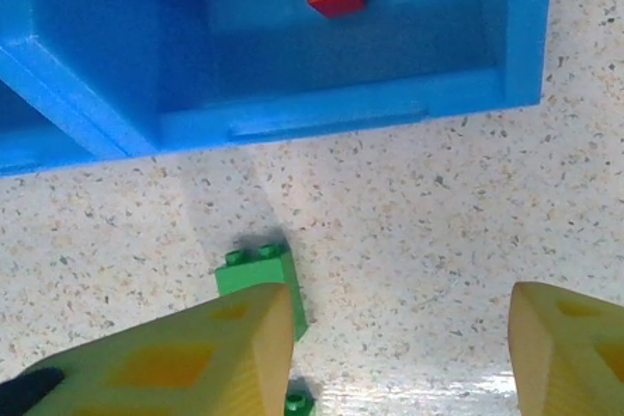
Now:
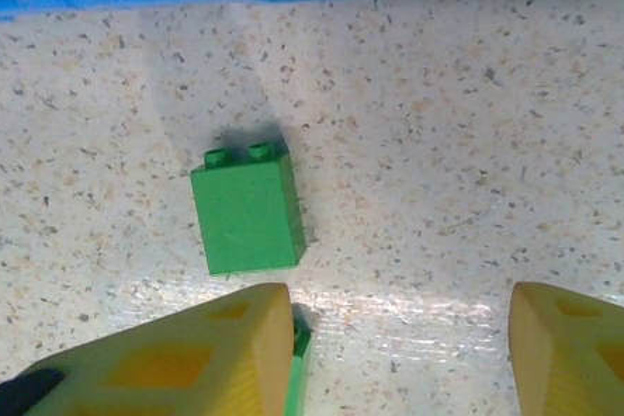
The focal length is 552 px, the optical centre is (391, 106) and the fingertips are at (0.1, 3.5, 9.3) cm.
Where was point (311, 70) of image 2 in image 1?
[304, 185]
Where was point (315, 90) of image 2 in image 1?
[308, 200]
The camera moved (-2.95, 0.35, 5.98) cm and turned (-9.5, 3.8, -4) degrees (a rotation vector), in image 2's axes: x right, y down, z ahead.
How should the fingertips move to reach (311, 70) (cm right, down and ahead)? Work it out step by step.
Same point in image 1: (304, 185)
Lens distortion: small
With the camera's turn undone = (304, 185) rotated by (9.5, -3.8, 4) degrees = (265, 86)
Disparity in x = 265 − 311 = -46 px
Pixels from centre = 265 − 391 = -126 px
Depth = (focal length × move right − pixels from centre × move ahead) ÷ disparity = (552 × (-2.95) − (-126) × 5.98) ÷ (-46) = (-1628.4 − (-753.48)) ÷ (-46) = -874.92 ÷ (-46) = 19.0 cm
Right of the camera = (x − centre x) × depth ÷ focal length = (311 − 391) × 19.0 ÷ 552 = -2.8 cm
Down from the camera = (y − centre y) × depth ÷ focal length = (70 − 106) × 19.0 ÷ 552 = -1.2 cm
From the fingertips = (right, down, depth) − fingertips = (-2.8, -1.2, 19.0) − (0.1, 3.5, 9.3) = (-2.9, -4.7, 9.7) cm
Between the fingers? no
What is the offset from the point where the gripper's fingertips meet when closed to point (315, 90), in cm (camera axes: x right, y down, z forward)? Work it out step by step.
Same point in image 1: (308, 200)
Lens distortion: small
With the camera's turn undone = (308, 200) rotated by (9.5, -3.8, 4) degrees = (268, 101)
Disparity in x = 268 − 315 = -47 px
Pixels from centre = 268 − 391 = -123 px
Depth = (focal length × move right − pixels from centre × move ahead) ÷ disparity = (552 × (-2.95) − (-123) × 5.98) ÷ (-47) = (-1628.4 − (-735.54)) ÷ (-47) = -892.86 ÷ (-47) = 19.0 cm
Right of the camera = (x − centre x) × depth ÷ focal length = (315 − 391) × 19.0 ÷ 552 = -2.6 cm
Down from the camera = (y − centre y) × depth ÷ focal length = (90 − 106) × 19.0 ÷ 552 = -0.6 cm
From the fingertips = (right, down, depth) − fingertips = (-2.6, -0.6, 19.0) − (0.1, 3.5, 9.3) = (-2.7, -4.1, 9.7) cm
Between the fingers? no
